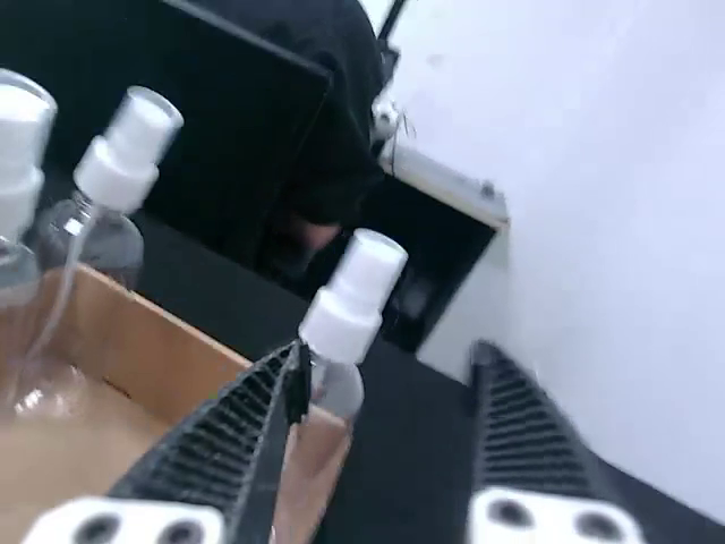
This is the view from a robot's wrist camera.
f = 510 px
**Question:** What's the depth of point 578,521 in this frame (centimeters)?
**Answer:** around 7.4 centimeters

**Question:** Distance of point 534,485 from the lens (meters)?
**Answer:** around 0.081 meters

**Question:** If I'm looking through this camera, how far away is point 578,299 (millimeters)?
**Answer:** around 1286 millimeters

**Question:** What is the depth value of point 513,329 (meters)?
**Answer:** around 1.529 meters

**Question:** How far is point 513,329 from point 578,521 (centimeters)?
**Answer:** around 152.8 centimeters

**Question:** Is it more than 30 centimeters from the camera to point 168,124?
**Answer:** no

